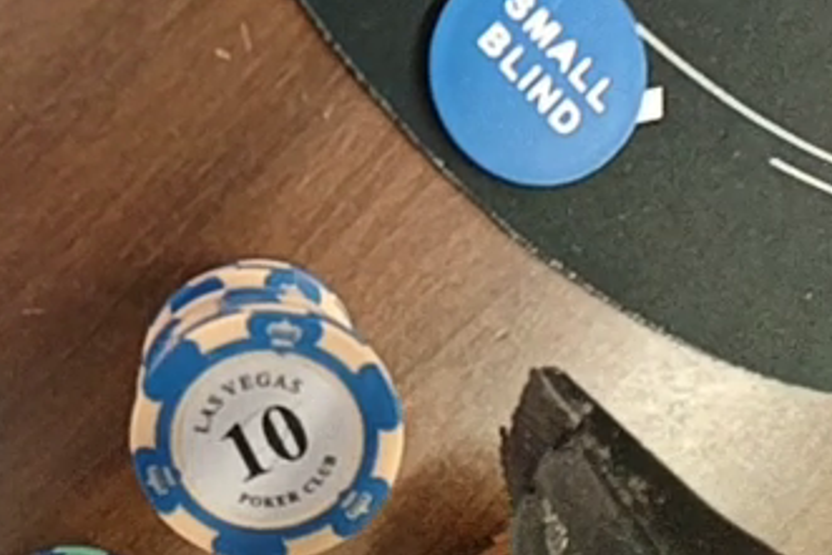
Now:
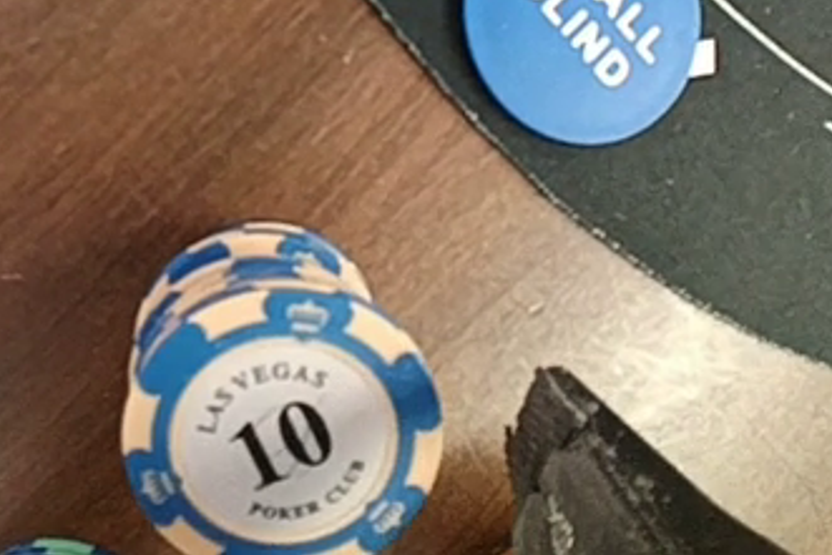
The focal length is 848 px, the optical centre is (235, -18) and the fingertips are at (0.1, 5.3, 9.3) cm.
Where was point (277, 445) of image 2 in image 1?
[261, 443]
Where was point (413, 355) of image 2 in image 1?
[375, 365]
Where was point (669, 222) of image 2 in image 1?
[622, 253]
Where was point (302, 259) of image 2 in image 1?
[286, 289]
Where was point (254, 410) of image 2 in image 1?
[241, 413]
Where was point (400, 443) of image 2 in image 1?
[366, 440]
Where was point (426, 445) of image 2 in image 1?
[388, 442]
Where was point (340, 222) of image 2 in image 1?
[323, 258]
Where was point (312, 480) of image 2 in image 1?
[292, 473]
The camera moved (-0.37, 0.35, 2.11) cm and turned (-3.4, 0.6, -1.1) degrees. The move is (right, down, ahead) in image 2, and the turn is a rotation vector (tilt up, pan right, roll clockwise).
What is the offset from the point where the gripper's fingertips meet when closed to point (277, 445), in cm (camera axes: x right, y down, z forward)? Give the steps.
Match in image 1: (261, 443)
Lens distortion: too large to triangulate
Estimated depth ≈ 9.3 cm
Right of the camera ≈ 0.5 cm
Down from the camera ≈ 5.7 cm
Offset = (right, down, depth) - fingertips = (0.5, 5.7, 9.3) - (0.1, 5.3, 9.3) = (0.4, 0.4, 0.0) cm
Would closing now pinch that exact spot? yes
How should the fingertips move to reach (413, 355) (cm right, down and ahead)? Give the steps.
Match in image 1: (375, 365)
Lens distortion: significant, but it mostly cancels in the depth
Corrected for the turn = (375, 365) rotated by (3.4, -0.6, 1.1) degrees = (356, 308)
Disparity in x = 356 - 413 = -57 px
Pixels from centre = 356 - 235 = 121 px
Depth = (focal length * move right - pixels from centre * move ahead) / disparity = (848 * (-0.37) - 121 * 2.11) / (-57) = (-313.76 - 255.31) / (-57) = -569.07 / (-57) = 10.0 cm
Right of the camera ≈ 2.3 cm
Down from the camera ≈ 4.8 cm
Offset = (right, down, depth) - fingertips = (2.3, 4.8, 10.0) - (0.1, 5.3, 9.3) = (2.2, -0.5, 0.7) cm
Would closing now pinch that exact spot? maybe
